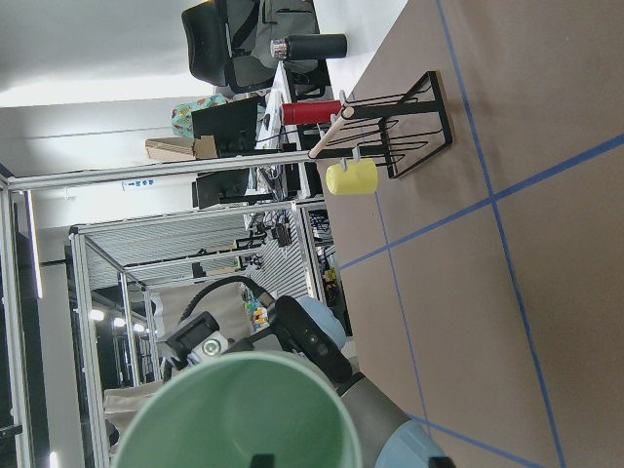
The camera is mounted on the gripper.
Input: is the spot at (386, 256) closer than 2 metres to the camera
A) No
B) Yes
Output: B
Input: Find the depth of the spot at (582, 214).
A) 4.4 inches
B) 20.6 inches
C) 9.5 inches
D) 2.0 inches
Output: B
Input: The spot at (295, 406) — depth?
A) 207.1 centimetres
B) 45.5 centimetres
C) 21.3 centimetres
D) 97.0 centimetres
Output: C
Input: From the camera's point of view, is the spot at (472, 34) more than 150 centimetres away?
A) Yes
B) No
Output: B
